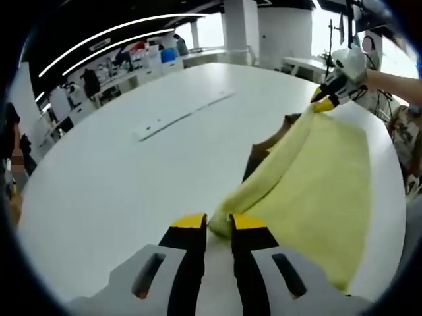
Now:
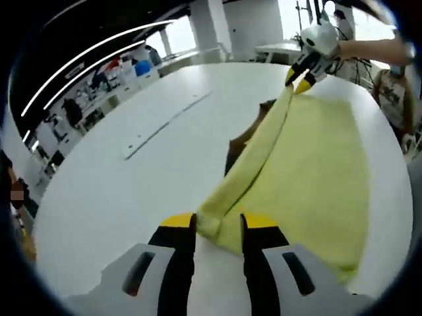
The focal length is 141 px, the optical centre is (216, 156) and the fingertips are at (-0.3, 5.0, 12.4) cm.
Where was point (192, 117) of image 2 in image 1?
[214, 114]
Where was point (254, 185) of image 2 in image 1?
[270, 194]
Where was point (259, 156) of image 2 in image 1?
[280, 166]
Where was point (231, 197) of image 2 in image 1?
[248, 200]
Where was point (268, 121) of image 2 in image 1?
[292, 134]
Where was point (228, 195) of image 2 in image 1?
[246, 198]
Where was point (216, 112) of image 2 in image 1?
[239, 114]
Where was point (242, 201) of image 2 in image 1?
[256, 205]
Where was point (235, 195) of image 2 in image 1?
[252, 199]
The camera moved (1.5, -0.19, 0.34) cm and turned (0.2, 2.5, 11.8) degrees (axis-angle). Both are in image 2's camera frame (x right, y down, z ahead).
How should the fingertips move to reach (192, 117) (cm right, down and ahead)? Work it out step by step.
Same point in image 1: (214, 114)
Lens distortion: small
Corrected for the turn = (214, 114) rotated by (-0.2, -2.5, -11.8) degrees = (199, 116)
Shift in x = 199 − 192 = 7 px, too small to triangulate
Depth by eye ≈ 29.6 cm
Right of the camera ≈ -5.2 cm
Down from the camera ≈ -8.5 cm
Offset = (right, down, depth) − fingertips = (-5.2, -8.5, 29.6) − (-0.3, 5.0, 12.4) = (-4.9, -13.5, 17.2) cm
If I closed now, would that point be between the fingertips? no
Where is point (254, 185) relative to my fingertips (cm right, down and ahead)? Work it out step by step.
Same point in image 1: (270, 194)
Lens distortion: too large to triangulate
Depth by eye ≈ 15.1 cm
Right of the camera ≈ 4.2 cm
Down from the camera ≈ 3.3 cm
Offset = (right, down, depth) − fingertips = (4.2, 3.3, 15.1) − (-0.3, 5.0, 12.4) = (4.5, -1.7, 2.7) cm
If I closed now, would that point be between the fingertips? no
